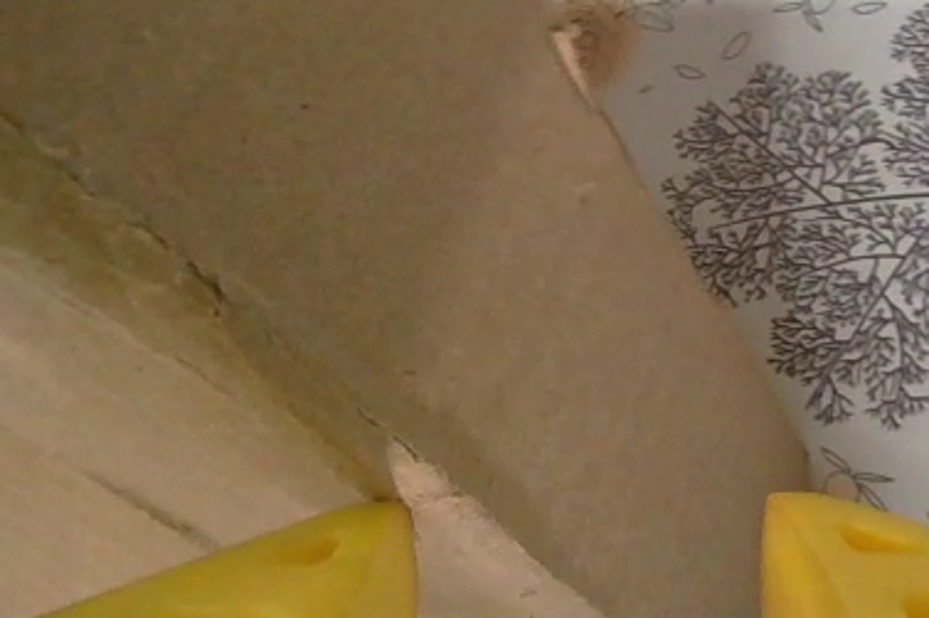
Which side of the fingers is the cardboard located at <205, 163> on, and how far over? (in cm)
In the left-right direction, the cardboard located at <205, 163> is displaced from the claw by 2.8 cm left.
